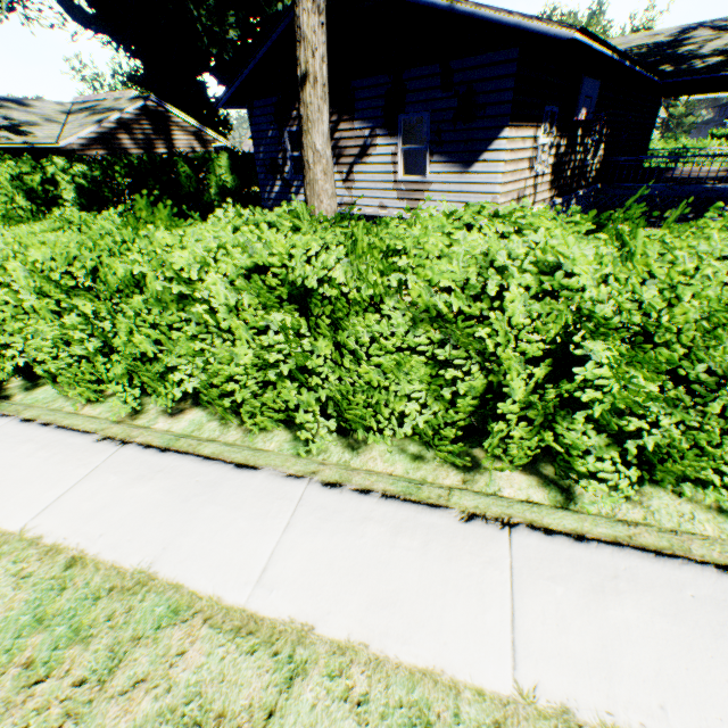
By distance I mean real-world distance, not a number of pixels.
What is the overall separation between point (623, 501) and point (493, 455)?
1.17m

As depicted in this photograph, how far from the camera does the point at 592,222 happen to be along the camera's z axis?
321 centimetres

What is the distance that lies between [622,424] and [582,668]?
66.6 inches

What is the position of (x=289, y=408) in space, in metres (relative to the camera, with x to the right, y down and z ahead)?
(-0.80, 0.48, 3.89)

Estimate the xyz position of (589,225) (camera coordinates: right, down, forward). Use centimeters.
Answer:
(202, -124, 326)

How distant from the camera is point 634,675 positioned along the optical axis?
2.11m

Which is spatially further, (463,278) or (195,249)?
(195,249)

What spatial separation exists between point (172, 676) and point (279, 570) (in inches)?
32.2

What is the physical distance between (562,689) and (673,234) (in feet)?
11.0

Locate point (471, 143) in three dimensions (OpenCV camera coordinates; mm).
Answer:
(2632, -5390, 8914)

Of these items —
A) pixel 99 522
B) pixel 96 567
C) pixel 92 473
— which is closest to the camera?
pixel 96 567

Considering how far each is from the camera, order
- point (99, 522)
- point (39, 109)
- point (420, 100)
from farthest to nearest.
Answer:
point (39, 109) > point (420, 100) > point (99, 522)

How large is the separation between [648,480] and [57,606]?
4.95 meters

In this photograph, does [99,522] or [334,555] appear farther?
[99,522]

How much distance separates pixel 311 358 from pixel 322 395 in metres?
0.39

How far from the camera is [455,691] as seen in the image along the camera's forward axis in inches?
81.9

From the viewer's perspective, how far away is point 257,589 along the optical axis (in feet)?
8.59

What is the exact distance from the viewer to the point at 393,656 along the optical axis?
2.24m

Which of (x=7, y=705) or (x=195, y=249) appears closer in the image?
(x=7, y=705)

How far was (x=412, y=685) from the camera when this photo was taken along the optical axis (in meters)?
2.11

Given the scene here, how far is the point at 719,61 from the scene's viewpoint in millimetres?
12258

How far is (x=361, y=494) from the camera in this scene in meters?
3.31

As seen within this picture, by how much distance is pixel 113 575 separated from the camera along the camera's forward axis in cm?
275
